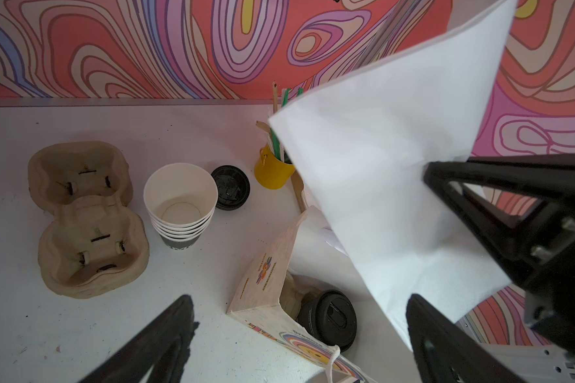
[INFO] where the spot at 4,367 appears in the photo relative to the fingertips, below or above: below
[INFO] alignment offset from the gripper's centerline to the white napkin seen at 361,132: 3.2cm to the right, 5.9cm up
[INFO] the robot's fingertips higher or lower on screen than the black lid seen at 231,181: lower
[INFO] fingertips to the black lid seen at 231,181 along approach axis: 38.9cm
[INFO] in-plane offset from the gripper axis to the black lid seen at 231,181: 15.4cm to the left, 13.3cm down
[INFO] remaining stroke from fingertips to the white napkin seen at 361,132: 5.0cm
